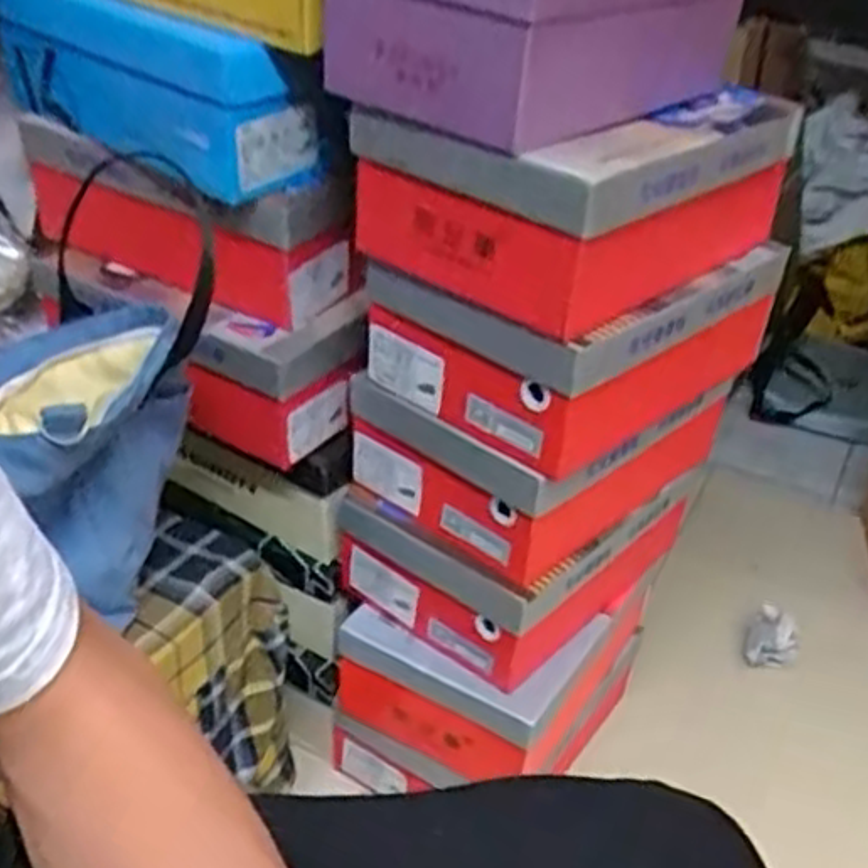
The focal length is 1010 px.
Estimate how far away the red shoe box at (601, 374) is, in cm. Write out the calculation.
Opposite edges: (366, 369), (759, 347)
Actual size ~ 32.2 cm
Apparent size = sqrt((759 - 366)**2 + (369 - 347)**2) = 394 px
Depth = focal length * actual size / apparent size = 1010 * 32.2 / 394 = 82.5 cm
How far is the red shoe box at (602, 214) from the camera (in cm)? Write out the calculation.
Opposite edges: (356, 231), (777, 208)
Actual size ~ 31.3 cm
Apparent size = sqrt((777 - 356)**2 + (231 - 208)**2) = 422 px
Depth = focal length * actual size / apparent size = 1010 * 31.3 / 422 = 74.9 cm
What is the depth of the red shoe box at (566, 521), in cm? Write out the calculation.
Opposite edges: (351, 431), (712, 447)
Actual size ~ 32.5 cm
Apparent size = sqrt((712 - 351)**2 + (447 - 431)**2) = 361 px
Depth = focal length * actual size / apparent size = 1010 * 32.5 / 361 = 90.9 cm
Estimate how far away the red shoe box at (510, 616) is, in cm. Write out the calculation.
Opposite edges: (337, 523), (690, 502)
Actual size ~ 33.5 cm
Apparent size = sqrt((690 - 337)**2 + (523 - 502)**2) = 354 px
Depth = focal length * actual size / apparent size = 1010 * 33.5 / 354 = 95.6 cm
